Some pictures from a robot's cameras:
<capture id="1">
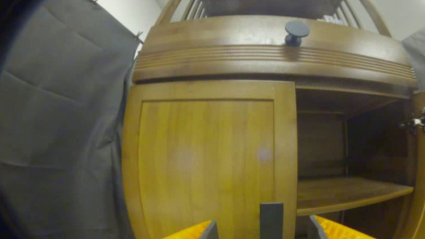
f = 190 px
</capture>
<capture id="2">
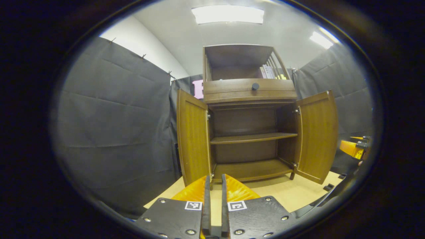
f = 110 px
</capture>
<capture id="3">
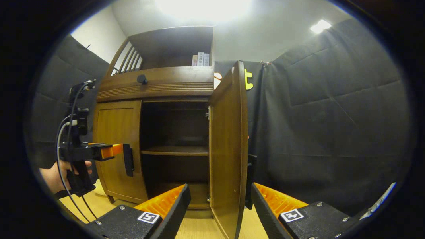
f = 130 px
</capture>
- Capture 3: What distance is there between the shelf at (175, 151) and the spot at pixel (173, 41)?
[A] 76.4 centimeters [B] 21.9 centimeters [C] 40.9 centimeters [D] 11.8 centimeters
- A
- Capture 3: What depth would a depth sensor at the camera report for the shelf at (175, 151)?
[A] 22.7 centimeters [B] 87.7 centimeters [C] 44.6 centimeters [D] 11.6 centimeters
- C
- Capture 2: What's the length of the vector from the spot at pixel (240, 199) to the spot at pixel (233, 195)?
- 0.8 centimeters
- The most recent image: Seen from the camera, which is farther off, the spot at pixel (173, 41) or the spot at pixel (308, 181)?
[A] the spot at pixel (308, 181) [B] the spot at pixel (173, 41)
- B
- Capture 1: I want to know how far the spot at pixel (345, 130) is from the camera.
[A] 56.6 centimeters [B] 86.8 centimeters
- A
